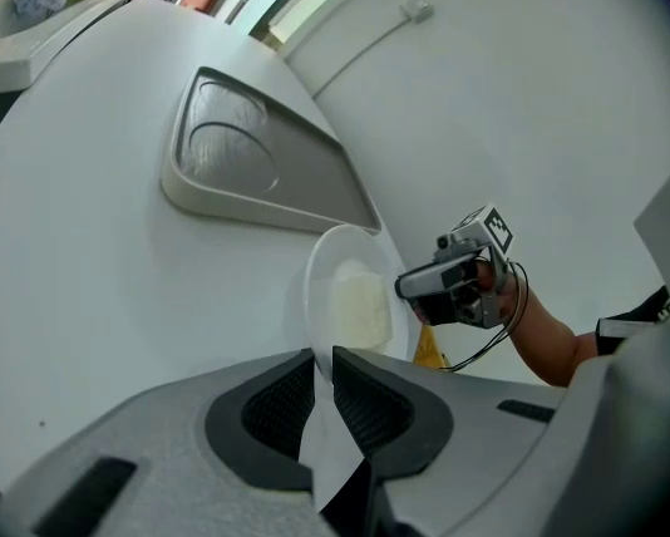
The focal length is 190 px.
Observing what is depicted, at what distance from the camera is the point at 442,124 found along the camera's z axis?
16.48 inches

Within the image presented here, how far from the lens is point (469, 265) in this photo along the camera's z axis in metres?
0.21

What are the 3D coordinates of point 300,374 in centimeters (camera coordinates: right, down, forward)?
(-1.7, 5.6, 9.3)

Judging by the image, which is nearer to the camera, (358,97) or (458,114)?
(458,114)

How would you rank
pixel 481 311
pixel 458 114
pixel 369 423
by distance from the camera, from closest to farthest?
pixel 369 423 → pixel 481 311 → pixel 458 114

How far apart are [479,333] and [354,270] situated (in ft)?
2.03

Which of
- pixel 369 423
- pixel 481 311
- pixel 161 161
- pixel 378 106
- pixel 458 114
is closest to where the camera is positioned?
pixel 369 423

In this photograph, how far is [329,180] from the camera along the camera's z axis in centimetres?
28.1

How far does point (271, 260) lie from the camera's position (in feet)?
0.54

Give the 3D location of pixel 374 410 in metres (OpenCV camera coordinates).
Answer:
(0.019, 0.064, 0.075)

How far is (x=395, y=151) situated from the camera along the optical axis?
0.50 meters

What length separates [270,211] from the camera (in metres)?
0.15

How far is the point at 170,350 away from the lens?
0.275 feet

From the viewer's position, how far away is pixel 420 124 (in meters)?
0.45

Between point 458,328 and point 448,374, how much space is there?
2.029 ft

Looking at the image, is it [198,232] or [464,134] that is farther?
[464,134]

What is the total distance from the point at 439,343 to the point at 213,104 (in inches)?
31.31

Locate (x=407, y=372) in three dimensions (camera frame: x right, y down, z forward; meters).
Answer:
(0.034, 0.048, 0.080)

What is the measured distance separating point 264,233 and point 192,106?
153 millimetres

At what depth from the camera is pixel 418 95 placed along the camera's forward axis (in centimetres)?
41.5

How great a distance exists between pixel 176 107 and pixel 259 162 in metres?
0.12

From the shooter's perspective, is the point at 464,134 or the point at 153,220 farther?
the point at 464,134

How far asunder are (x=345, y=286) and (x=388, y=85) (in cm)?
67.4
